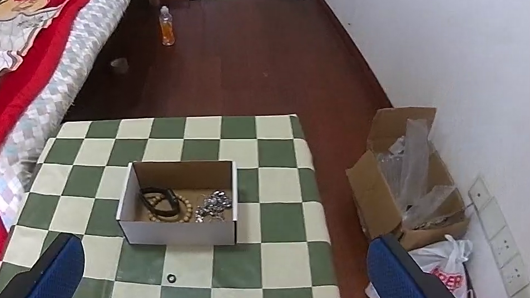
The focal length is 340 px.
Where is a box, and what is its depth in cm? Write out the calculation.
Pixel: (194, 180)
Endpoints: (177, 162), (177, 245)
Size in the image = 245 - 162 = 83 px
Actual size ≈ 14.3 cm
Distance from the camera = focal length × actual size / size in the image = 340 × 14.3 / 83 = 58.6 cm
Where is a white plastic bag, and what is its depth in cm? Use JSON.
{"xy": [445, 258], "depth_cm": 70.9}
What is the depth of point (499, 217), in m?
0.681
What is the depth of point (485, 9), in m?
0.703
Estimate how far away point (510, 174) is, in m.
0.651
